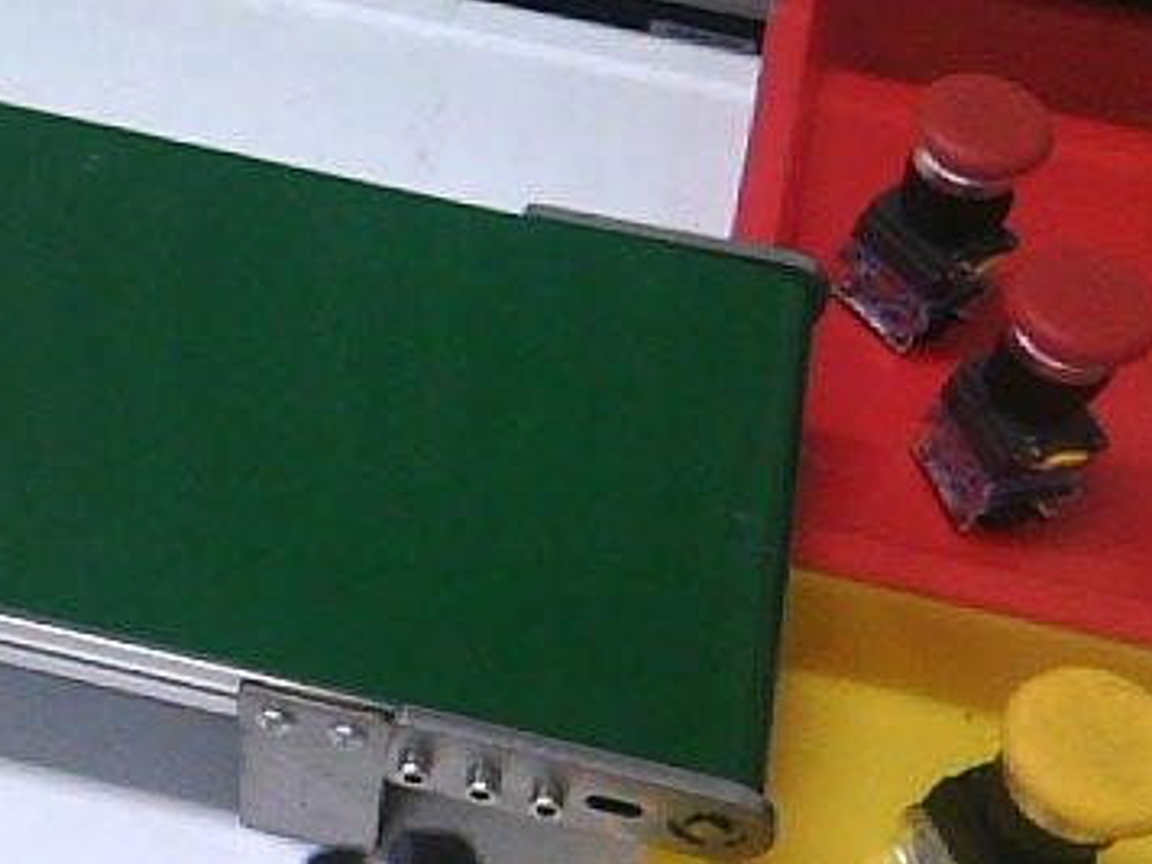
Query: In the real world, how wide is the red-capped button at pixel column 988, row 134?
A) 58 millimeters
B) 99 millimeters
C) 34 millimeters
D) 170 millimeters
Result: C)
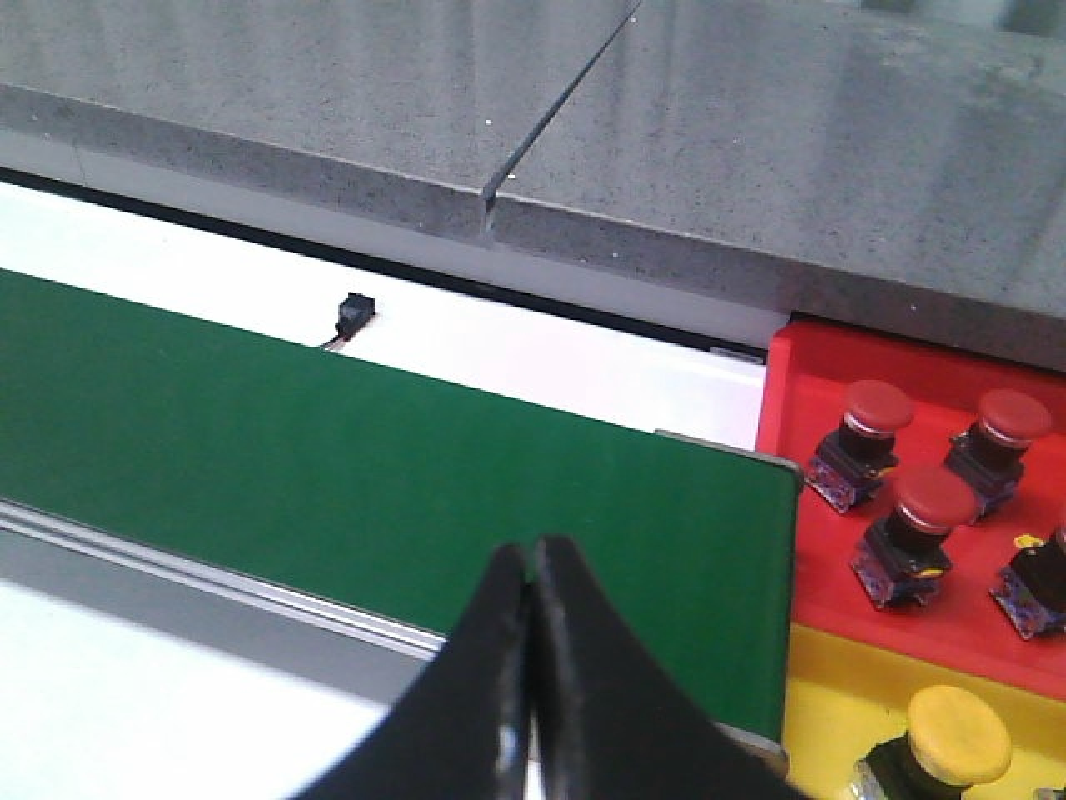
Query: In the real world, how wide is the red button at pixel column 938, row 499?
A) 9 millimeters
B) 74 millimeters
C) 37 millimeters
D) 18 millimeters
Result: C)
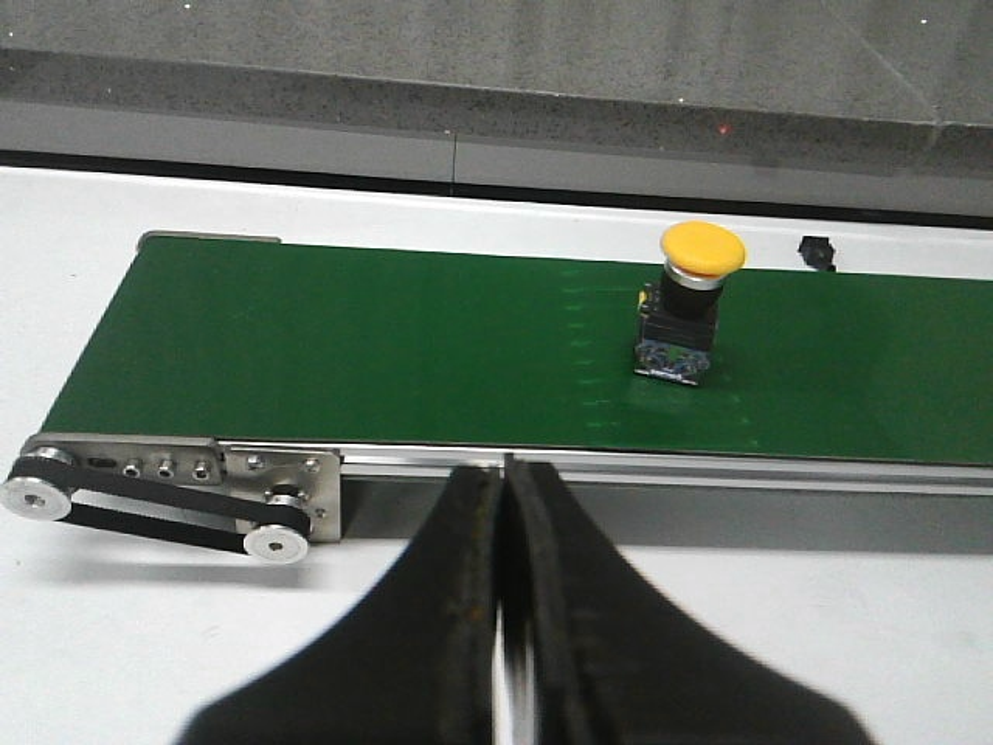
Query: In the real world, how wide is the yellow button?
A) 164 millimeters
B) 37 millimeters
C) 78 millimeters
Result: B)
